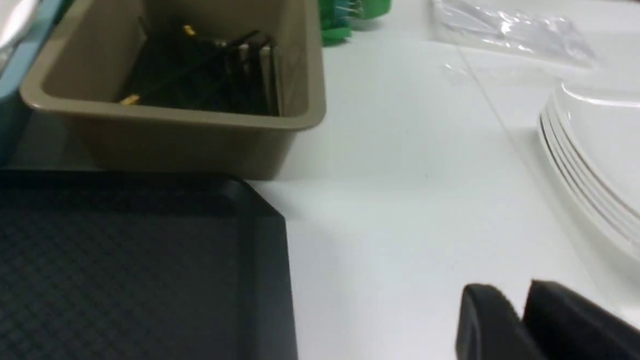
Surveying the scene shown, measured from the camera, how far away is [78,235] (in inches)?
15.53

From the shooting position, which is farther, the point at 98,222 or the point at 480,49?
the point at 480,49

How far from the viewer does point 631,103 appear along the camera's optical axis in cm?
56.7

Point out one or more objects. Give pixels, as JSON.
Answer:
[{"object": "clear plastic bag", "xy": [508, 28]}]

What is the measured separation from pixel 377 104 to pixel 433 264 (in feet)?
0.770

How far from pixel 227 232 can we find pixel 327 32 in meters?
0.363

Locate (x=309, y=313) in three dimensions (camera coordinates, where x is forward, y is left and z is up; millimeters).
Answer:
(369, 8, -101)

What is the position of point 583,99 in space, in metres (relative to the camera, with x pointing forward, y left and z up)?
(0.555, -0.300, 0.091)

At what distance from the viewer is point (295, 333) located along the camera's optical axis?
0.355 meters

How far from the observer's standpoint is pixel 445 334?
36.7 cm

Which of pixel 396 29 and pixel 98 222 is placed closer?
pixel 98 222

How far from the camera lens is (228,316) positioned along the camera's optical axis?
14.00 inches

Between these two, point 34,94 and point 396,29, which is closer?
point 34,94

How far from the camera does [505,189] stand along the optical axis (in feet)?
1.641

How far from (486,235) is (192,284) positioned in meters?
0.263

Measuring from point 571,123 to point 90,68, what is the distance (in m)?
0.486

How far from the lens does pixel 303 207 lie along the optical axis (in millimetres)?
450

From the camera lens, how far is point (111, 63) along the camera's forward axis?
51.8 cm
